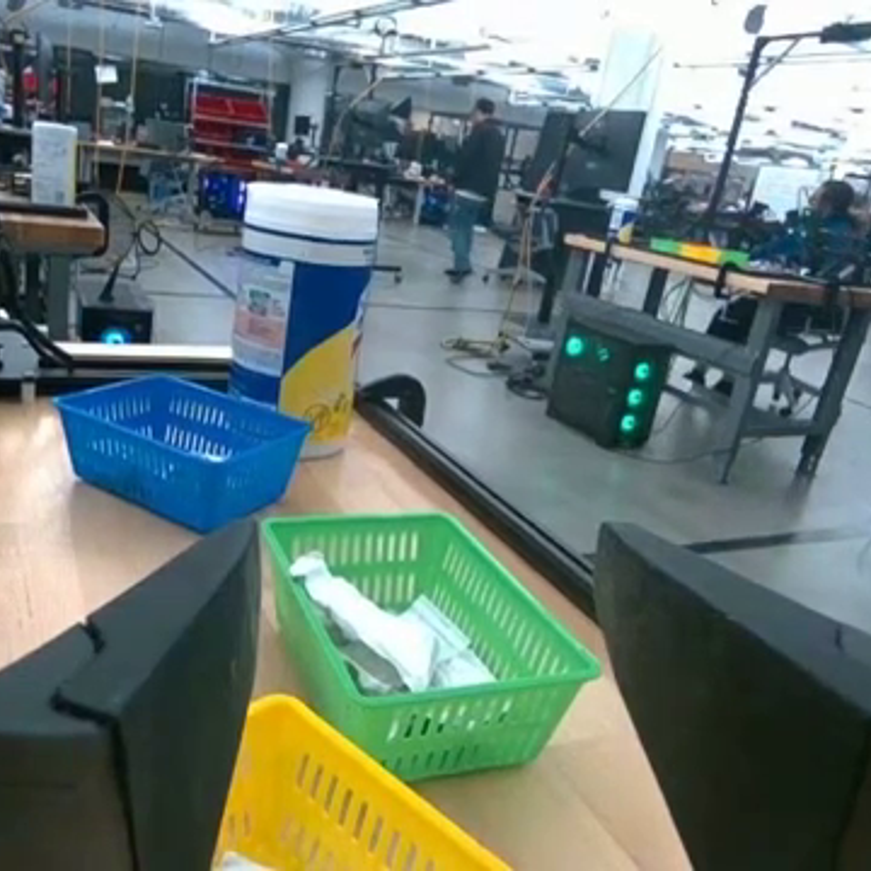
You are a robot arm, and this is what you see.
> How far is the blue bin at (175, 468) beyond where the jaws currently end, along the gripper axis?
381 mm.
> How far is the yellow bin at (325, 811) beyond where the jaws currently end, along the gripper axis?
111 mm.
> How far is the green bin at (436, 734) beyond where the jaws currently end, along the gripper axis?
174 mm.
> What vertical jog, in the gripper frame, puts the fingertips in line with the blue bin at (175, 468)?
145 mm down.
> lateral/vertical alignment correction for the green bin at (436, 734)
28 mm to the right, then 181 mm down.
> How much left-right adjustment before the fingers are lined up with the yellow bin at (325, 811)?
18 mm to the left.
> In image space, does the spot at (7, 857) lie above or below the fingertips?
Below.
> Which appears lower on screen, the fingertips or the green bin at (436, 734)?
The green bin at (436, 734).
